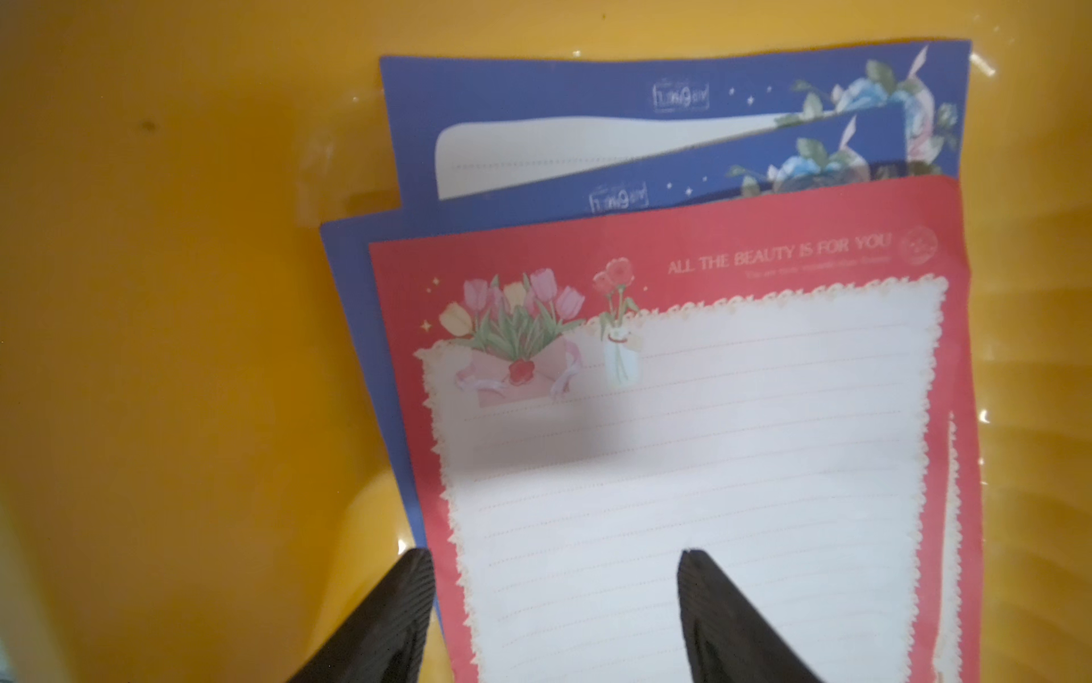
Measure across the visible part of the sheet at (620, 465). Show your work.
Actual size ≈ 17.7 cm
Edges: (420, 490), (950, 424)
Size in pixels = √((950 - 420)² + (490 - 424)²) = 534 px
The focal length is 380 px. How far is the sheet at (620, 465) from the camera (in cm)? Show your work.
Distance from the camera = focal length × actual size / size in pixels = 380 × 17.7 / 534 = 12.6 cm
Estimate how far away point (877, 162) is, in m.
0.112
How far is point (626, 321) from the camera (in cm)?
11.3
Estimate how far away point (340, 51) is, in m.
0.090
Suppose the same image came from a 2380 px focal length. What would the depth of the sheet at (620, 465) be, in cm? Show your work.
Distance from the camera = focal length × actual size / size in pixels = 2380 × 17.7 / 534 = 78.9 cm
